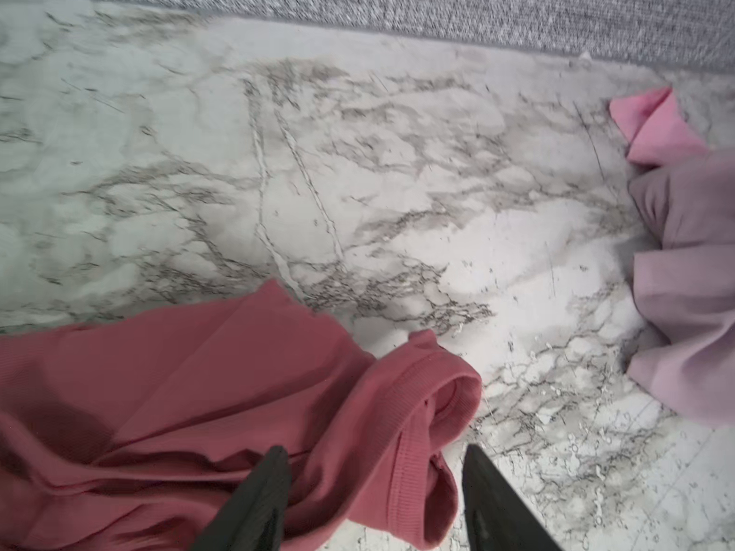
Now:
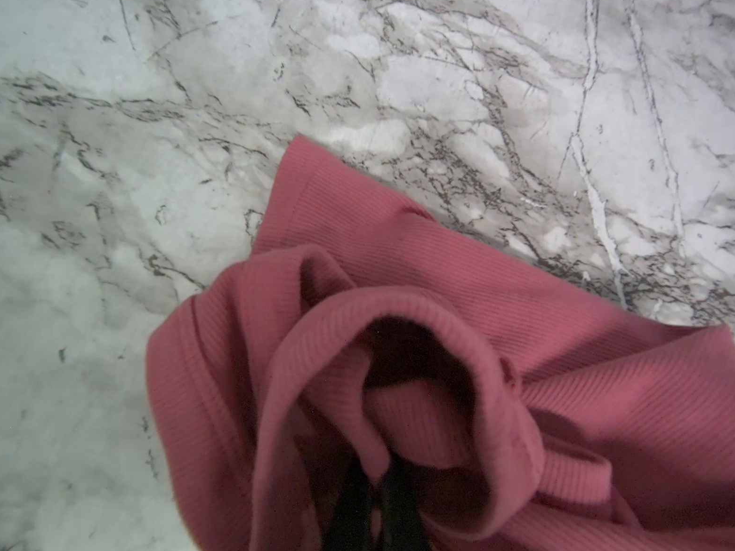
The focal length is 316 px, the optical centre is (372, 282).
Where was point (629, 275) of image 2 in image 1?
[311, 298]
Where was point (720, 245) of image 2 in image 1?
[369, 255]
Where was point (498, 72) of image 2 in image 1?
[197, 204]
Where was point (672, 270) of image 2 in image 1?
[339, 283]
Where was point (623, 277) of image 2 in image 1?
[306, 301]
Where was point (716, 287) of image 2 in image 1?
[370, 282]
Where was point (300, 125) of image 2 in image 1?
[55, 294]
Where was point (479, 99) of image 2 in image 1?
[186, 227]
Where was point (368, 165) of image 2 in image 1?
[112, 301]
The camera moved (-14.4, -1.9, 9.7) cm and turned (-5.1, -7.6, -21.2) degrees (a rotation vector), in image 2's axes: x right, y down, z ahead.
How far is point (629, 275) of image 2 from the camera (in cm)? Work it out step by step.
Same point in image 1: (311, 298)
Lens distortion: small
With the camera's turn undone = (311, 298) rotated by (5.1, 7.6, 21.2) degrees = (356, 255)
Shift in x = 356 - 629 = -273 px
Pixels from centre = 356 - 372 = -16 px
Depth = (focal length * move right - pixels from centre * move ahead) / shift = (316 * (-14.4) - (-16) * 9.7) / (-273) = (-4550.4 - (-155.2)) / (-273) = -4395.2 / (-273) = 16.1 cm
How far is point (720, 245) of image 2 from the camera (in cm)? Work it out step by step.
Same point in image 1: (369, 255)
Lens distortion: small
With the camera's turn undone = (369, 255) rotated by (5.1, 7.6, 21.2) degrees = (426, 235)
Shift in x = 426 - 720 = -294 px
Pixels from centre = 426 - 372 = 54 px
Depth = (focal length * move right - pixels from centre * move ahead) / shift = (316 * (-14.4) - 54 * 9.7) / (-294) = (-4550.4 - 523.8) / (-294) = -5074.2 / (-294) = 17.3 cm
